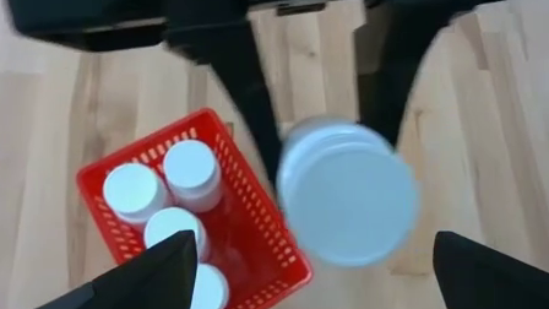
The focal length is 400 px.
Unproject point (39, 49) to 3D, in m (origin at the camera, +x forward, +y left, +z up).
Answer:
(0.379, 0.220, 0.098)

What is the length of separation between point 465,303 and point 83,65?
0.382 metres

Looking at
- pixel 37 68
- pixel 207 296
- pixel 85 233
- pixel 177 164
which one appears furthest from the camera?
pixel 37 68

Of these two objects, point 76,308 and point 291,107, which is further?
point 291,107

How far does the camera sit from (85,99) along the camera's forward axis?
1.199ft

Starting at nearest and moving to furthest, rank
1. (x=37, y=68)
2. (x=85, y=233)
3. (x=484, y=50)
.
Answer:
(x=85, y=233), (x=37, y=68), (x=484, y=50)

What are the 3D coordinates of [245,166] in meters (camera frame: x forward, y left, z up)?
(0.294, 0.021, -0.009)

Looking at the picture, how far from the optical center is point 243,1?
13.3cm

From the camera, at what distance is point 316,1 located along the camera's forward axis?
14.6cm

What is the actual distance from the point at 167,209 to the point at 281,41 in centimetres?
22.0

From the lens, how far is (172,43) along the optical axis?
0.125 m

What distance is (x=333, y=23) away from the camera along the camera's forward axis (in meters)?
0.417

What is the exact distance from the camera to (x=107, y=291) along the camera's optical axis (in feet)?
0.228

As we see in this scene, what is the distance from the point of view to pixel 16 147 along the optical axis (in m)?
0.345

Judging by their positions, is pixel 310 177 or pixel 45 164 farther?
pixel 45 164

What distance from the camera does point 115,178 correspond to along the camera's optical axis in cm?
26.9

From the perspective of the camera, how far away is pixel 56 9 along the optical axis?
0.383ft

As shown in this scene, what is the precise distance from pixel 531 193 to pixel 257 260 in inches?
10.46

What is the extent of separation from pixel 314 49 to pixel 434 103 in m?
0.131

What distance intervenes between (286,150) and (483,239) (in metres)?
0.292

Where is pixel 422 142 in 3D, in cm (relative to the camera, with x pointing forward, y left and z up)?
(37.7, -14.1, 1.1)

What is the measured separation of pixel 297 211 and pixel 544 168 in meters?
0.373

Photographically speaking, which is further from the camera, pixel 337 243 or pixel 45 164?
pixel 45 164
